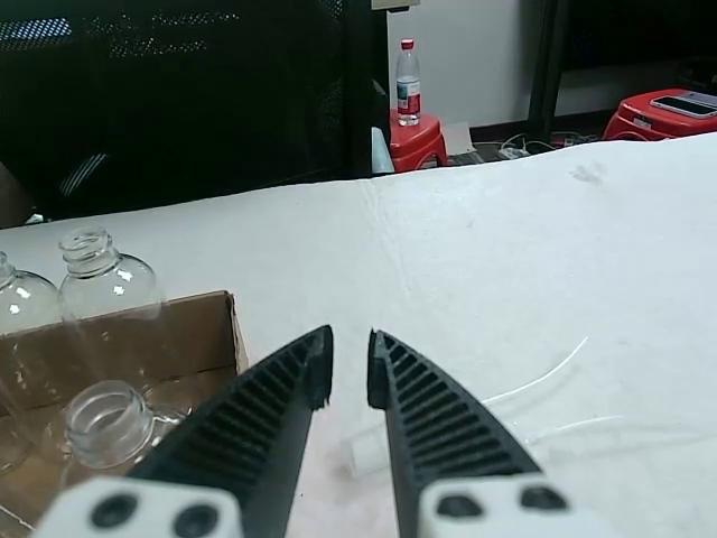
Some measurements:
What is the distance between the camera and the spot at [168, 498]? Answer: Estimated at 3 in.
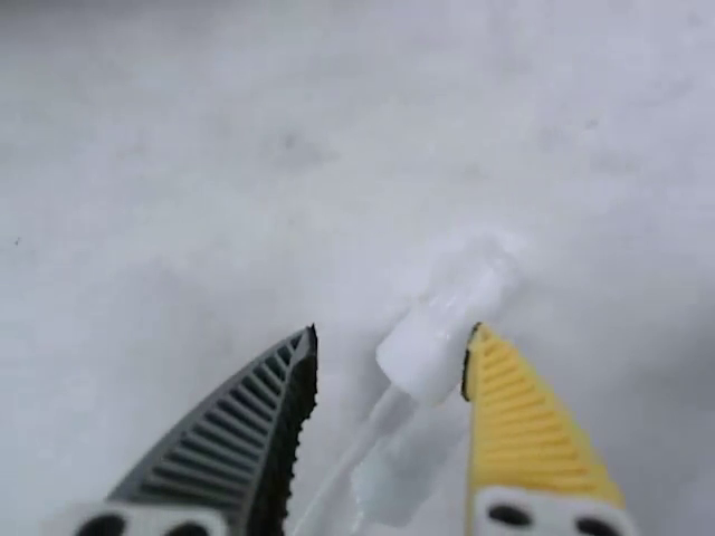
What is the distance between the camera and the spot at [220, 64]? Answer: Estimated at 5 in.
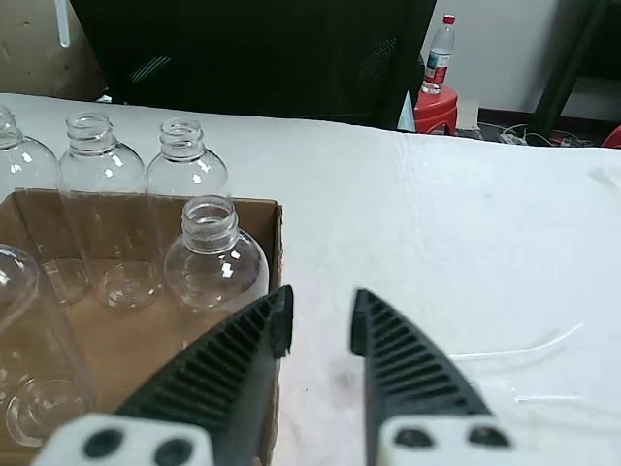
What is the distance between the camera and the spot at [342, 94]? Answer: Estimated at 24 in.
